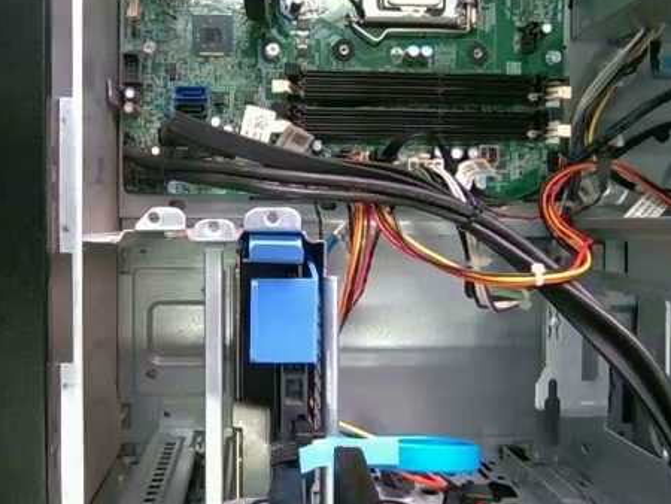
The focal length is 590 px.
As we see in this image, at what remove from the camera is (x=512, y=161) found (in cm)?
33.7

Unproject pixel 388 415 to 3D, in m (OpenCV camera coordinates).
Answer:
(0.030, 0.095, 0.348)

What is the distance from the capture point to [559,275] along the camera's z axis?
252 millimetres

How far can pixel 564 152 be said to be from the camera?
0.342m

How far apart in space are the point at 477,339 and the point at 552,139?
121 mm

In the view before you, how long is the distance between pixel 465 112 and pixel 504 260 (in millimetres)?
95

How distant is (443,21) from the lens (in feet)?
1.063

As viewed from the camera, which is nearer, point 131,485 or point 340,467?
point 340,467

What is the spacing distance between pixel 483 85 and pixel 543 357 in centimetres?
14.7

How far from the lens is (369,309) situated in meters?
0.345

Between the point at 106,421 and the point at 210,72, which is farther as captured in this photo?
the point at 210,72

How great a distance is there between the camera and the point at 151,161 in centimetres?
27.1

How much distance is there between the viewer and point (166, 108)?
12.15 inches

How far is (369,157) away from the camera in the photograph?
315 millimetres

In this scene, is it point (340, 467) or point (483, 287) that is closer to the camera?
point (340, 467)

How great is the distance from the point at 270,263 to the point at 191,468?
15.1 cm

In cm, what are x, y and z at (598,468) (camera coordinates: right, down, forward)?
(13.4, 11.1, 31.4)

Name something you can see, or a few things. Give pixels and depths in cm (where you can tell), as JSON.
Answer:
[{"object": "light blue flat data cable", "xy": [395, 455]}, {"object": "disk", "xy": [284, 313], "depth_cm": 18.1}]
